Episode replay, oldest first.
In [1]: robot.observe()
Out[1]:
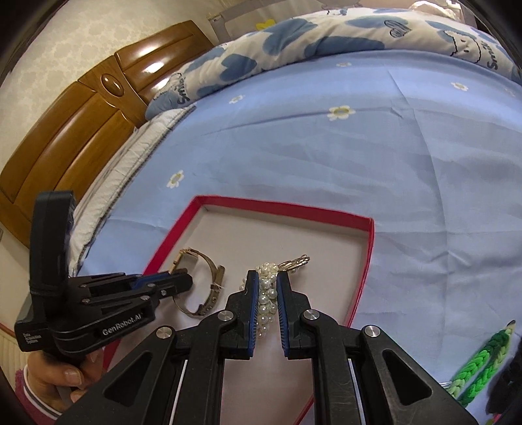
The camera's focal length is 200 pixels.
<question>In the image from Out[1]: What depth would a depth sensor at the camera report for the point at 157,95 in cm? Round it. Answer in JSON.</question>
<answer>{"value_cm": 70}</answer>
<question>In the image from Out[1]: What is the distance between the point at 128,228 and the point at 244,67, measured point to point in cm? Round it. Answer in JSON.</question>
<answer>{"value_cm": 66}</answer>
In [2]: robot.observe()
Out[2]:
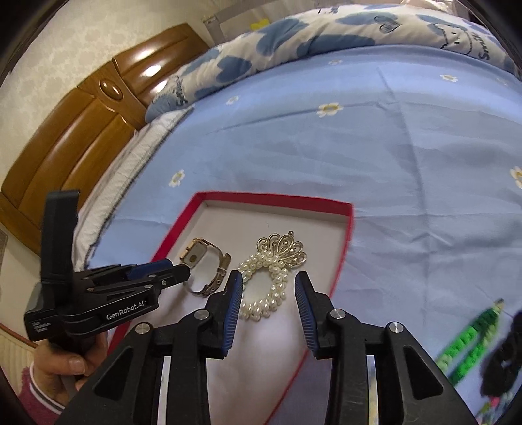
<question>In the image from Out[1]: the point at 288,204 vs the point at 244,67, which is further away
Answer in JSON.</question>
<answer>{"value": "point at 244,67"}</answer>
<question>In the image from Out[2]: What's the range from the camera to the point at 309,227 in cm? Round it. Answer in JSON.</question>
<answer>{"value_cm": 19}</answer>
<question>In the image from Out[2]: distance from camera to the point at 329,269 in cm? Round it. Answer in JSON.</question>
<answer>{"value_cm": 16}</answer>
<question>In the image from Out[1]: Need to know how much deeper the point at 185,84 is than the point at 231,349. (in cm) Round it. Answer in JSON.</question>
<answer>{"value_cm": 58}</answer>
